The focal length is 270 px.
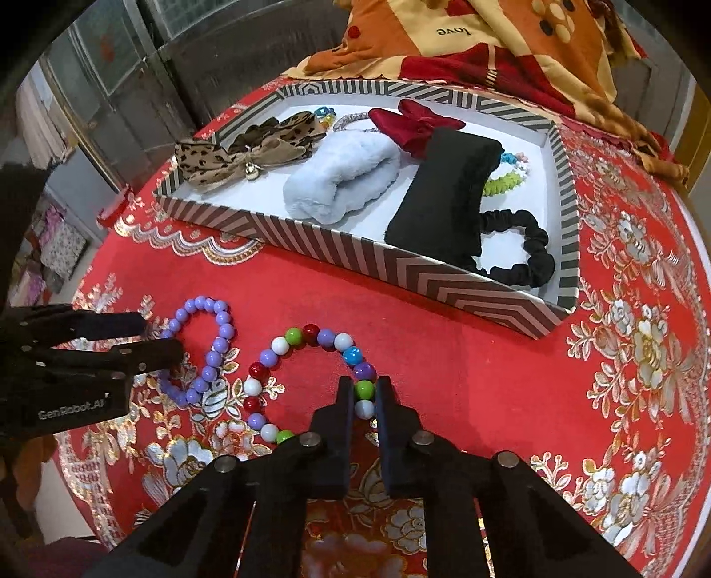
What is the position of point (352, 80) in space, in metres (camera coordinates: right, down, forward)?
(-0.007, -0.270, 0.228)

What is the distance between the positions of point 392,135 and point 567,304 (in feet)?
0.512

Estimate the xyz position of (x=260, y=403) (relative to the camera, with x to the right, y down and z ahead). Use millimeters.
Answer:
(-52, 47, 134)

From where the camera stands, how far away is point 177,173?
0.664 feet

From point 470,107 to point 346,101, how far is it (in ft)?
0.484

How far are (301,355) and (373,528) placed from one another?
3.83 inches

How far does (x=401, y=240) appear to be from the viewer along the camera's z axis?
14.7 centimetres

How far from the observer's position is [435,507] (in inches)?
1.84

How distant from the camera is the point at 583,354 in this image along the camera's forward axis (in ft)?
0.389

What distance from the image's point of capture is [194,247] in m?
0.193

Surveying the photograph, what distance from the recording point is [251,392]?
0.133 meters

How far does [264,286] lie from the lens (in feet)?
0.540

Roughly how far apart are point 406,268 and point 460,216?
4.3 centimetres

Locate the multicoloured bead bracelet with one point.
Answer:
(311, 378)

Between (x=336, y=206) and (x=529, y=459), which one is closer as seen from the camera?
(x=529, y=459)

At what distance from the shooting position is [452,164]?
0.135m

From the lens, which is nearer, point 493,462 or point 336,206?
point 493,462
